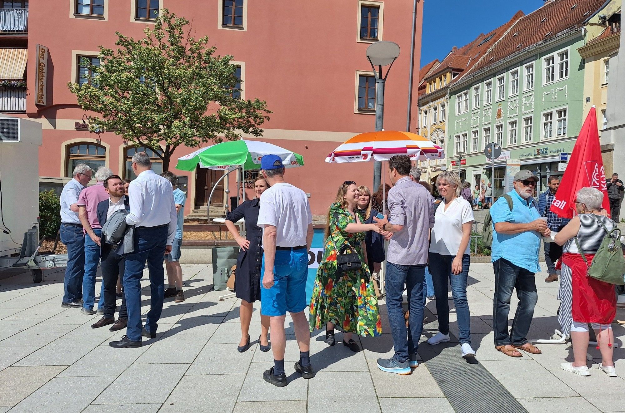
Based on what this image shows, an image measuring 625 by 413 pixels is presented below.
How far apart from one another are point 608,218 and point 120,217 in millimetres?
4730

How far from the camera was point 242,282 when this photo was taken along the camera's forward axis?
4.12m

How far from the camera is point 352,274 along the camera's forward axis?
424 cm

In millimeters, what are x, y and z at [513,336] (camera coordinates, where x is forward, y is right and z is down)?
(4328, 2045, 1320)

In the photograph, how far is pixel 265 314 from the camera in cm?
348

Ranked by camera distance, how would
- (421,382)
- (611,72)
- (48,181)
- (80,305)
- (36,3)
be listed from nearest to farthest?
1. (421,382)
2. (80,305)
3. (48,181)
4. (36,3)
5. (611,72)

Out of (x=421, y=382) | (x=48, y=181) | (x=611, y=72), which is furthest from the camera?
(x=611, y=72)

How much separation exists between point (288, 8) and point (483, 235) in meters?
18.2

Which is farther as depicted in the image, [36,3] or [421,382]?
[36,3]

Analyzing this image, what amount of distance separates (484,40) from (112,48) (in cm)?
3820

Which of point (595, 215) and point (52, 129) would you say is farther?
point (52, 129)

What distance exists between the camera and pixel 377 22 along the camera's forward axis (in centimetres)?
2023

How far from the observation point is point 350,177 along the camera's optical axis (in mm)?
20453

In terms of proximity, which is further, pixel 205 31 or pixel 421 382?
pixel 205 31

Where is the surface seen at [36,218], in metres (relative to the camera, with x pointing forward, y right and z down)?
(7.74, -5.02, 0.22)

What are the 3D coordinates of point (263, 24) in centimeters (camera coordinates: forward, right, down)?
(1959, -226, -836)

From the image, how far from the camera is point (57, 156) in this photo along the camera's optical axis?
61.7 feet

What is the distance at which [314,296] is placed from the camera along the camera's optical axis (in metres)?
4.31

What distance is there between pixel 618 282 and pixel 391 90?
17.9 m

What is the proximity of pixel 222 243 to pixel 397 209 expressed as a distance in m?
5.95

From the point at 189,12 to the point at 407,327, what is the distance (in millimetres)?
18793

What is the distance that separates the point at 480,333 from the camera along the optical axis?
4867 mm

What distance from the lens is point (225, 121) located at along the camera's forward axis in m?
14.6
